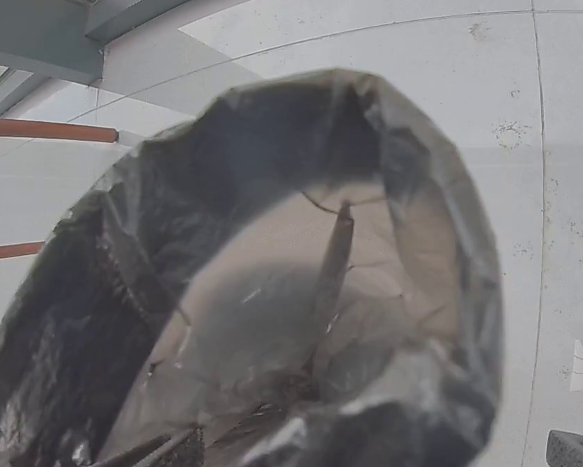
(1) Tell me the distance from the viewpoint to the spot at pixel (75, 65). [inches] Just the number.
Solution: 26.3
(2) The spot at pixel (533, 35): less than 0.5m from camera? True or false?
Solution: true
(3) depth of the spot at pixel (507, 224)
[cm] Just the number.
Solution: 34.9
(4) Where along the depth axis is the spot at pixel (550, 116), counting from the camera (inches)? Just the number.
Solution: 12.6
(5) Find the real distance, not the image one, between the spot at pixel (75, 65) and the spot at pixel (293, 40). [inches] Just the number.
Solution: 18.9
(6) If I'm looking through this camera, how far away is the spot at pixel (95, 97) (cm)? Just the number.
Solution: 73.7
